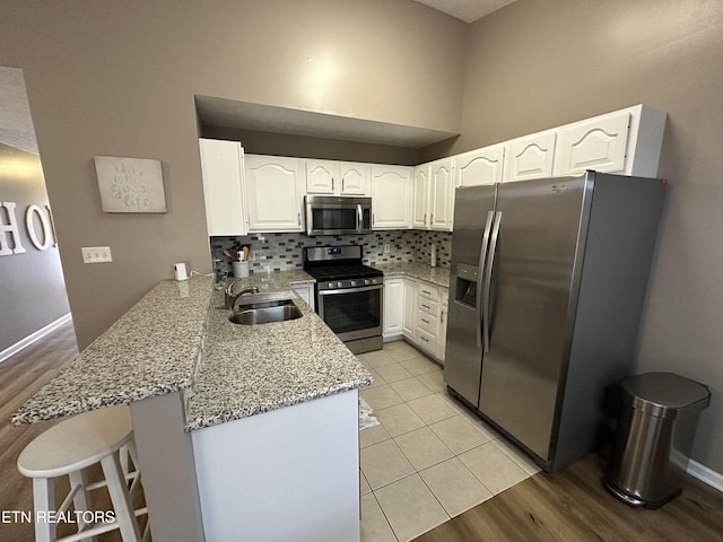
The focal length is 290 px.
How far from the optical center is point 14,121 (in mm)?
2801

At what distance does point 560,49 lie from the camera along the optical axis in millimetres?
2225

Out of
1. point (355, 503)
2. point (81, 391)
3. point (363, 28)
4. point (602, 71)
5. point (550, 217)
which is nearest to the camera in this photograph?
point (81, 391)

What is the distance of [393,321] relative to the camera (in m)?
3.46

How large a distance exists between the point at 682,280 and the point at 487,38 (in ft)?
8.38

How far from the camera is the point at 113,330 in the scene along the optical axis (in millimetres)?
1120

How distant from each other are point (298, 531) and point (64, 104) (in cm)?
275

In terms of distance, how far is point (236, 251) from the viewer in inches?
115

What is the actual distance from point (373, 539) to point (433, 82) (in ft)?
11.4

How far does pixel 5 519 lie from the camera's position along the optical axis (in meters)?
1.52

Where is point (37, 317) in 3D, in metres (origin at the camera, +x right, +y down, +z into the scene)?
(-4.40, 0.64, 3.99)

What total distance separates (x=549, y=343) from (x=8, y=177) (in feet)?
19.4

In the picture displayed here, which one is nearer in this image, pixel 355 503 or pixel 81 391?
pixel 81 391

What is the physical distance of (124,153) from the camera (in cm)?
203

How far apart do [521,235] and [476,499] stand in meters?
1.52

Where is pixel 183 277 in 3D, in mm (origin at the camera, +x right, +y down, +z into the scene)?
(-1334, 47, 2203)

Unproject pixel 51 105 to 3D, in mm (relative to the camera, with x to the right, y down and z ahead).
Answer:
(-1956, -1044, 1854)

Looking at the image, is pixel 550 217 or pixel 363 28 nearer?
pixel 550 217

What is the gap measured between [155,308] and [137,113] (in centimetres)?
149

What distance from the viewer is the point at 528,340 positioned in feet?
5.81

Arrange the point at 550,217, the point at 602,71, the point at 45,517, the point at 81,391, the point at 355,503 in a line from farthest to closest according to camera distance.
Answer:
1. the point at 602,71
2. the point at 550,217
3. the point at 355,503
4. the point at 45,517
5. the point at 81,391

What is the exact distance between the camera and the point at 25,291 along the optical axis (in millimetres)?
3791
